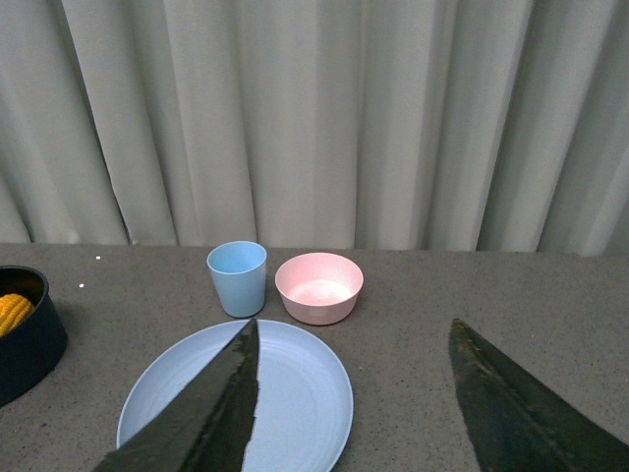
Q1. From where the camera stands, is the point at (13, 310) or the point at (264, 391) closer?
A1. point at (264, 391)

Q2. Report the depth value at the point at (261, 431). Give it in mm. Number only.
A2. 379

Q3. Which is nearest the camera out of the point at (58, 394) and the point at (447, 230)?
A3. point at (58, 394)

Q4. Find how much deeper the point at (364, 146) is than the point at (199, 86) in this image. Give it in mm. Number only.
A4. 84

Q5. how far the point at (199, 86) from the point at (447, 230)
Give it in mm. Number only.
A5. 461

